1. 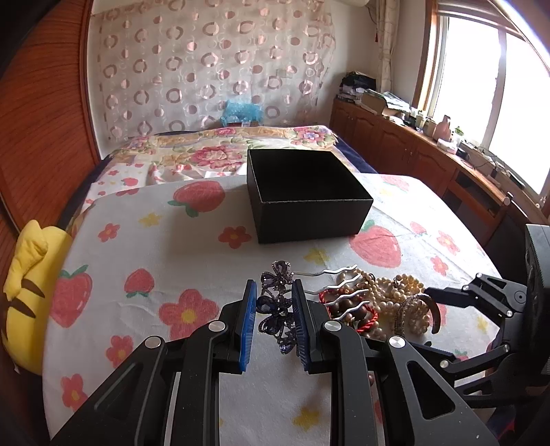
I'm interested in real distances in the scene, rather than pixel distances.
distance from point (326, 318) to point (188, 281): 15 cm.
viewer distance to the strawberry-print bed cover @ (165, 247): 21 cm.
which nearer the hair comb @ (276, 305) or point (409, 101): The hair comb @ (276, 305).
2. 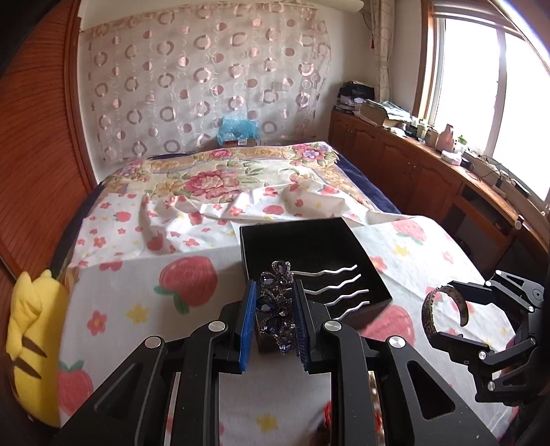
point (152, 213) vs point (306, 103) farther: Point (306, 103).
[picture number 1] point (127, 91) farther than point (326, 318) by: 115 cm.
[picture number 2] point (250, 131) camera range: 177 cm.
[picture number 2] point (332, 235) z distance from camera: 26 cm.
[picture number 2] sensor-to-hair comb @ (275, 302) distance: 12 cm.
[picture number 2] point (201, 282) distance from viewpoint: 24 cm.
